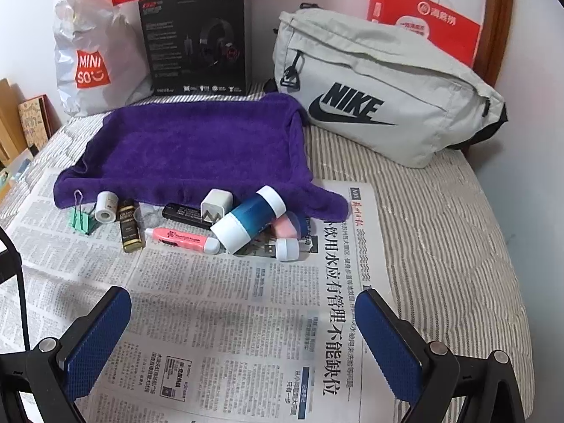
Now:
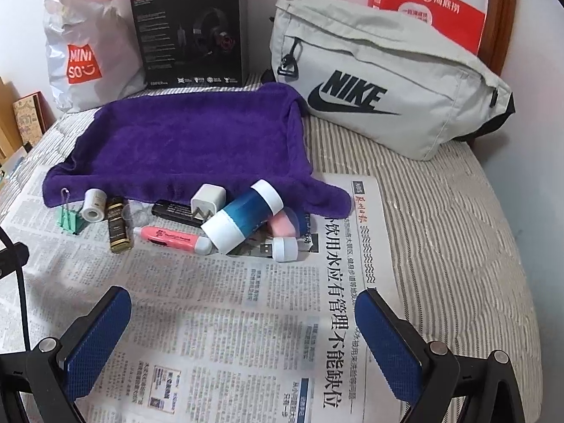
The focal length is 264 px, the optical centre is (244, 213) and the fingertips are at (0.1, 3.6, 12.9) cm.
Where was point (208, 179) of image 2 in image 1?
[215, 184]
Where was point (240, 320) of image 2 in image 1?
[246, 314]
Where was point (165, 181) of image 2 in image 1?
[174, 185]
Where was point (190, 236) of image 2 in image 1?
[199, 237]
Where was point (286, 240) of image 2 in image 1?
[289, 241]
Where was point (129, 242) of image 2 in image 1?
[141, 242]
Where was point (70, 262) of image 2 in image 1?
[83, 261]
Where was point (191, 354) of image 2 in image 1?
[201, 345]
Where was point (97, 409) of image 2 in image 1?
[110, 399]
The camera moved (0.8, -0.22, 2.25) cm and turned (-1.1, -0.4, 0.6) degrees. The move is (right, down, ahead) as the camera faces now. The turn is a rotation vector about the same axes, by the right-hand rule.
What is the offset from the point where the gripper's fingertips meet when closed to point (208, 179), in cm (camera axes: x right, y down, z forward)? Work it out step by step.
In image 1: (215, 184)
Lens distortion: small
With the camera's turn undone = (215, 184) rotated by (1.1, 0.4, -0.6) degrees = (216, 179)
Parallax in x = 216 - 208 = 8 px, too small to triangulate
Depth by eye ≈ 27.3 cm
Right of the camera = (x - centre x) · depth / focal length = (208 - 244) · 27.3 / 264 = -3.7 cm
Down from the camera = (y - centre y) · depth / focal length = (179 - 213) · 27.3 / 264 = -3.5 cm
Offset = (right, down, depth) - fingertips = (-3.7, -3.5, 27.3) - (0.1, 3.6, 12.9) = (-3.8, -7.1, 14.4) cm
Between the fingers? no
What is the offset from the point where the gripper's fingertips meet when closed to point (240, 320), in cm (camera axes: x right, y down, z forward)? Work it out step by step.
In image 1: (246, 314)
Lens distortion: too large to triangulate
Depth by eye ≈ 20.9 cm
Right of the camera ≈ -0.3 cm
Down from the camera ≈ 9.0 cm
Offset = (right, down, depth) - fingertips = (-0.3, 9.0, 20.9) - (0.1, 3.6, 12.9) = (-0.4, 5.4, 8.0) cm
Between the fingers? no
